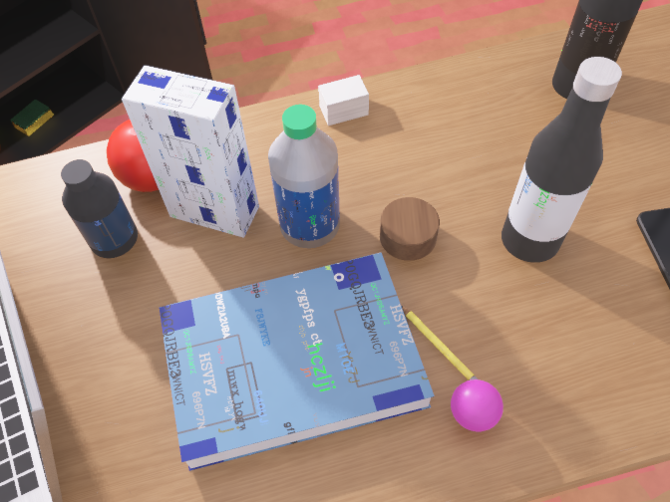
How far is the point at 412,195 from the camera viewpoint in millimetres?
741

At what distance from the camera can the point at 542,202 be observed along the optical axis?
611 millimetres

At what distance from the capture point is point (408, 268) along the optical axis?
69.3 centimetres

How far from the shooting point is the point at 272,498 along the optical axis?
575 millimetres

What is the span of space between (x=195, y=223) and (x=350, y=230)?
0.170 metres

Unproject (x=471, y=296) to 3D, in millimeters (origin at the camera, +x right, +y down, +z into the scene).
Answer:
(135, 45, 674)

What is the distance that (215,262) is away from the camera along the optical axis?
702mm

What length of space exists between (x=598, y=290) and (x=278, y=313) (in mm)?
316

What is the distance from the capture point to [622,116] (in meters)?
0.793

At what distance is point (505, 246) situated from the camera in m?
0.701

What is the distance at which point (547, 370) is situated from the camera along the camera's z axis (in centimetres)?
63.2

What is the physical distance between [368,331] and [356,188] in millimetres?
191

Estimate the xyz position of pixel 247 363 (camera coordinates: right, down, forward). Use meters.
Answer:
(-0.080, 0.103, 0.609)

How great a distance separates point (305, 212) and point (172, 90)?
0.170 metres

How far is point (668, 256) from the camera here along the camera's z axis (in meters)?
0.684

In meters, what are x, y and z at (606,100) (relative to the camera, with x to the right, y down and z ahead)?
(0.206, -0.115, 0.521)

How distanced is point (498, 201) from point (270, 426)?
34.7 centimetres
